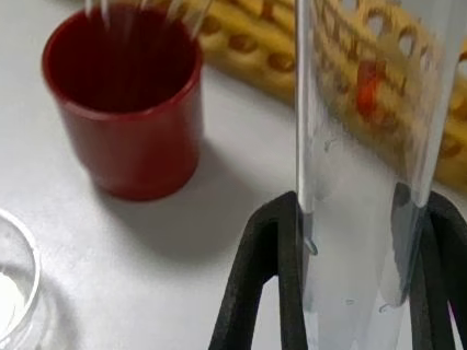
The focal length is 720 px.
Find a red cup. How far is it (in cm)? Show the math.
Location: (120, 68)
Opposite edges: (121, 4), (124, 198)
Size in pixels = √((124 - 121)² + (198 - 4)²) = 194 px
Actual size ≈ 10.6 cm
Distance from the camera = focal length × actual size / size in pixels = 720 × 10.6 / 194 = 39.3 cm
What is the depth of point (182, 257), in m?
0.41
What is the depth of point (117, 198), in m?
0.42
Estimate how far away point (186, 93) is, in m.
0.36
